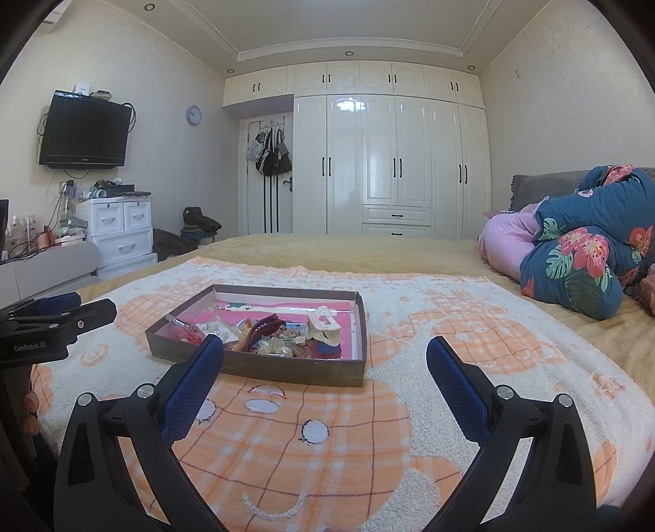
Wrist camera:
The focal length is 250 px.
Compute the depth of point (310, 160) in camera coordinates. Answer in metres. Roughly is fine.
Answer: 2.7 meters
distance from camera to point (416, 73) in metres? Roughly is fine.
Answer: 2.2 meters
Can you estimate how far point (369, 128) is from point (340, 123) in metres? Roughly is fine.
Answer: 0.3 meters
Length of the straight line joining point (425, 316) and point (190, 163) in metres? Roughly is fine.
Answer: 2.8 meters
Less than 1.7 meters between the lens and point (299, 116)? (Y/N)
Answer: N
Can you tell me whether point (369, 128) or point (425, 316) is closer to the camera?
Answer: Point (425, 316)
